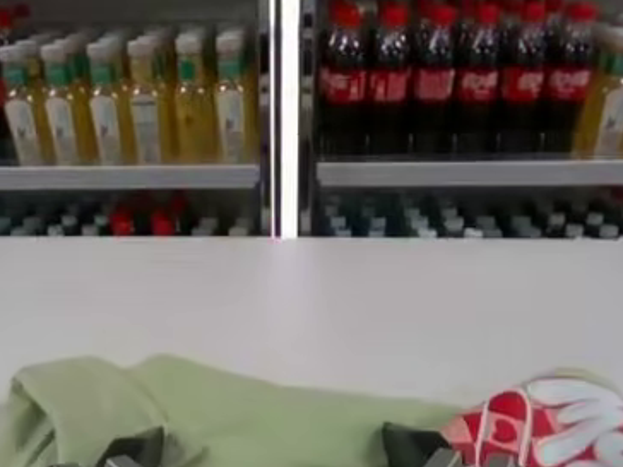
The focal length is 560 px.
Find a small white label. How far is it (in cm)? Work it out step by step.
Pixel: (103, 103)
Edge pixels: (101, 96), (112, 163)
Size in pixels = sqrt((112 - 101)^2 + (163 - 96)^2) = 68 px
Actual size ≈ 11.2 cm
Distance = focal length * actual size / size in pixels = 560 * 11.2 / 68 = 92.2 cm
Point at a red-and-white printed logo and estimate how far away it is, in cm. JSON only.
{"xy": [433, 89], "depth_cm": 91.1}
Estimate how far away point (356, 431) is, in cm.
25.2
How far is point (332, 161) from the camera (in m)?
0.952
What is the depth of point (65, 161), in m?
0.996
